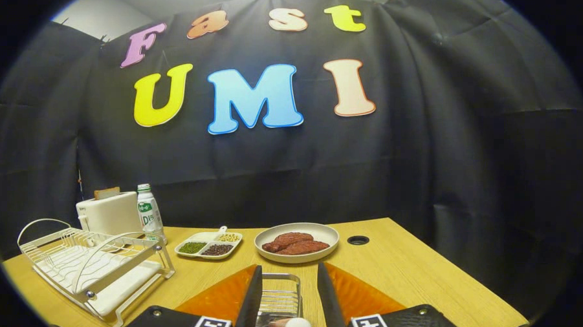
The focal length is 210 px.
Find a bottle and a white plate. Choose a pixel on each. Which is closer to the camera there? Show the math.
Bottle: at (147, 203), depth ~ 46.9 cm
White plate: at (322, 232), depth ~ 53.9 cm
Comparison: 46.9 < 53.9
Answer: bottle
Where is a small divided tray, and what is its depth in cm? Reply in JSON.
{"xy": [207, 237], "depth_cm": 54.9}
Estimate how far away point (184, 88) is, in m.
0.697
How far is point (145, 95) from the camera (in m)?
0.683
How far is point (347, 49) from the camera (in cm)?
71.3
